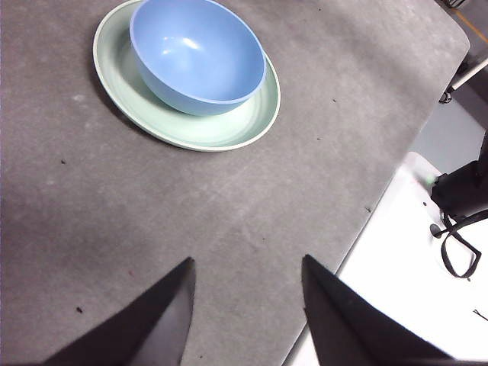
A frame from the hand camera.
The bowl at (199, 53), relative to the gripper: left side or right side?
Easy: left.
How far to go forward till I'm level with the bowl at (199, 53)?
I'd say 326 millimetres.
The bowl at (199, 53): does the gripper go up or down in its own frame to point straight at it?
The gripper should go up.
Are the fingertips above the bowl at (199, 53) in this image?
No.
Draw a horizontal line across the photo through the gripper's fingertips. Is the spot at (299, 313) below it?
Yes.
